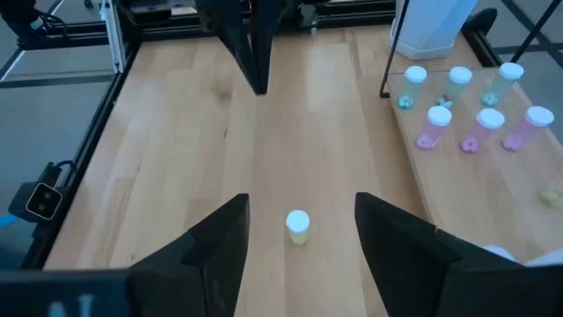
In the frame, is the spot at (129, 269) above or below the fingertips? Below
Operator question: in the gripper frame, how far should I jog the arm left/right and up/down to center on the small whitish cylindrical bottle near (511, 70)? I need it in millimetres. Right 298 mm and up 27 mm
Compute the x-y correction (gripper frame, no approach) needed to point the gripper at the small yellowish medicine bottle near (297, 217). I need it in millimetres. Right 9 mm and down 129 mm
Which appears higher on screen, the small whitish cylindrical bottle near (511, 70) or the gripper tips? The small whitish cylindrical bottle near (511, 70)
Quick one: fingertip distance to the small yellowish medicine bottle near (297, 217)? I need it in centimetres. 22.8 cm
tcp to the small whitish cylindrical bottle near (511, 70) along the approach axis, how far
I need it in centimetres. 29.7 cm
